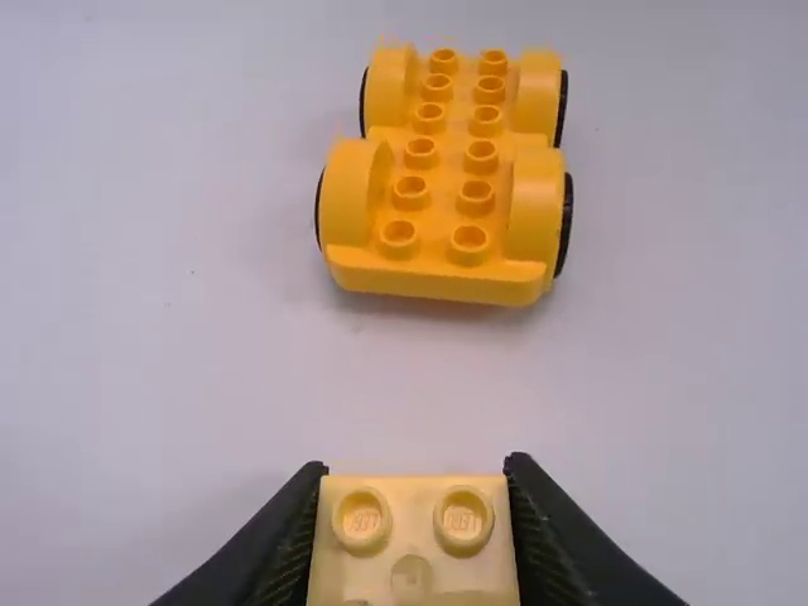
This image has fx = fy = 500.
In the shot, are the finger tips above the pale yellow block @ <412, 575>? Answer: Yes.
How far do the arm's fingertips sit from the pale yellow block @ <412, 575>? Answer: Around 0.8 in to the pale yellow block @ <412, 575>.
